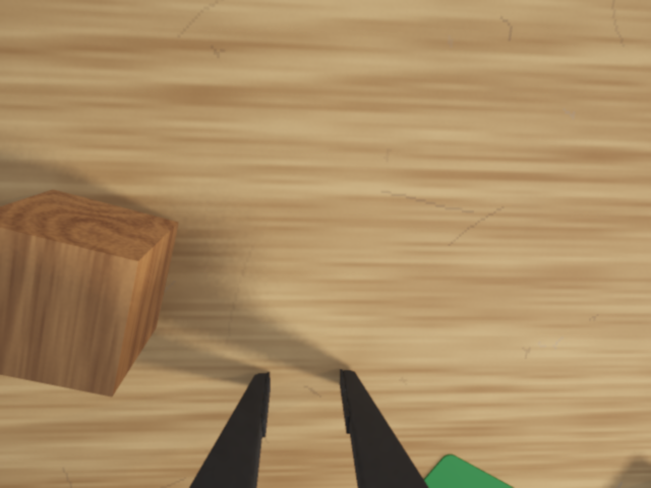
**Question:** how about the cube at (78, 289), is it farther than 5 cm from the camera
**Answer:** yes

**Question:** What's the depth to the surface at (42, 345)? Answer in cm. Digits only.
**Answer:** 10.2

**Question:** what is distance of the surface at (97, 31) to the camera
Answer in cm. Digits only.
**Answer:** 11.6

